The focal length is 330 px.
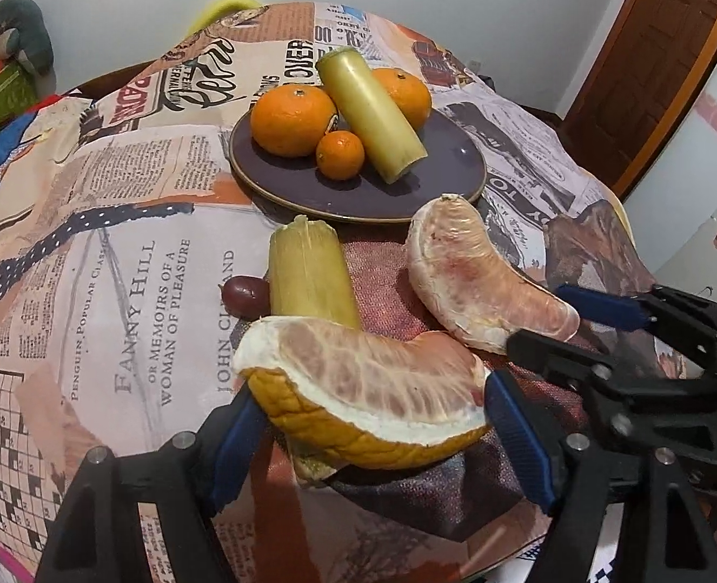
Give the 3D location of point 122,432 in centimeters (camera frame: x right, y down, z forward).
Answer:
(-10.0, 5.8, 10.4)

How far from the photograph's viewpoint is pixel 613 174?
1.539 meters

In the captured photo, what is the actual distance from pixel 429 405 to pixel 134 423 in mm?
118

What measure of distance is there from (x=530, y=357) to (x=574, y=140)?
2.422 metres

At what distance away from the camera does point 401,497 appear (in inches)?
4.38

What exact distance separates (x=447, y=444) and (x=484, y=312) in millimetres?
75

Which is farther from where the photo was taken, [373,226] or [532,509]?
[373,226]

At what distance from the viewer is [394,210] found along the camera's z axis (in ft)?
0.663

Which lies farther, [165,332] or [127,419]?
[165,332]

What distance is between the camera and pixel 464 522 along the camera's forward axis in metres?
0.106

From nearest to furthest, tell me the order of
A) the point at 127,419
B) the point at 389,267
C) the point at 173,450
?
the point at 173,450
the point at 127,419
the point at 389,267

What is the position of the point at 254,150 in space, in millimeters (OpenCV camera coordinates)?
(-76, -101, 218)

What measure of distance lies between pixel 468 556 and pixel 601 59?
2492mm

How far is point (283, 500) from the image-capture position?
4.12 inches

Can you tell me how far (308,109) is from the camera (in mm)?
196

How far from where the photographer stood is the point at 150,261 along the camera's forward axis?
0.497ft

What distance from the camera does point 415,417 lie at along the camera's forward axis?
0.089 m

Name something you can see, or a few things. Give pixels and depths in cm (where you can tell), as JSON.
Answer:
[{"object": "small mandarin", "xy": [341, 154], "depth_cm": 19.8}, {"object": "peeled pomelo wedge", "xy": [478, 279], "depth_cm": 14.6}, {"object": "newspaper-print cloth", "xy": [110, 241], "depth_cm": 15.0}, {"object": "purple plate", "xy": [435, 181], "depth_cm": 23.3}, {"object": "wooden door", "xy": [667, 46]}]
